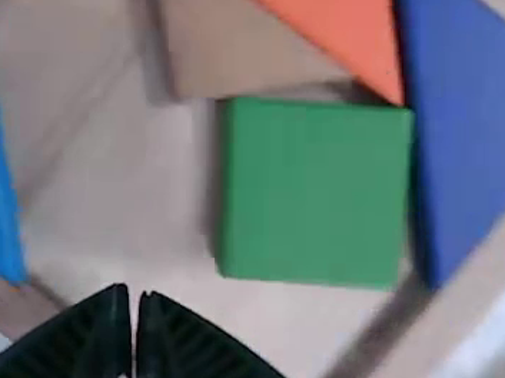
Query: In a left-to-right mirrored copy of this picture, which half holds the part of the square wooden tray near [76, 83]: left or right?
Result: right
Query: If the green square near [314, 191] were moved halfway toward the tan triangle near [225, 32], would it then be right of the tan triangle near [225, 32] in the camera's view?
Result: yes
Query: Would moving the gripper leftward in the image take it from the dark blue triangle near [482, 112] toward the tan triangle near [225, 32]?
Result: yes
